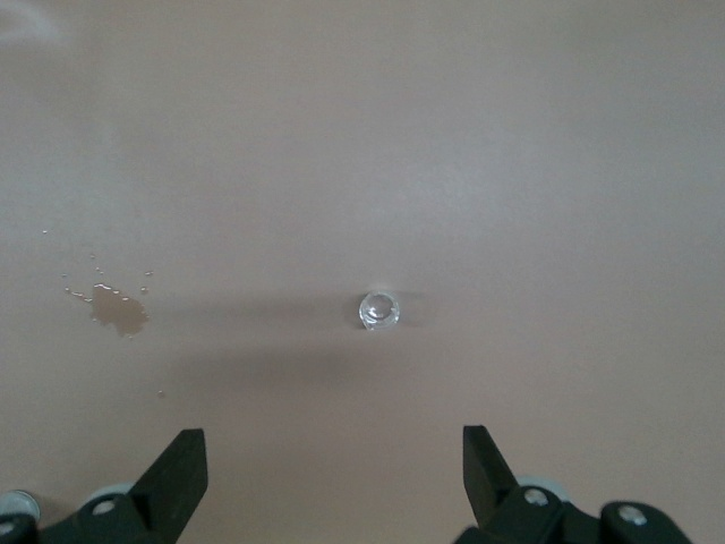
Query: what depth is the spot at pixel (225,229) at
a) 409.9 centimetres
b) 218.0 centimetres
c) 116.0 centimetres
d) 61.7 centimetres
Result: d)
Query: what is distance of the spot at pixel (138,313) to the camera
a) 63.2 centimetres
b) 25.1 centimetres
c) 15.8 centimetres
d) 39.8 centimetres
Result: a)
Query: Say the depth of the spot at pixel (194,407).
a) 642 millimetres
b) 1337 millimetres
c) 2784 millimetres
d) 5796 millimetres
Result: a)
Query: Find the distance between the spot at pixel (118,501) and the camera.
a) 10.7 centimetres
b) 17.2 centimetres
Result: a)
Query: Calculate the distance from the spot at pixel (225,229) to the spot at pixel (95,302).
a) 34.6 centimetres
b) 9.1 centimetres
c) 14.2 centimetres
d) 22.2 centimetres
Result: d)
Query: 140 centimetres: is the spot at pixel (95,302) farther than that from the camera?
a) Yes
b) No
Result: b)
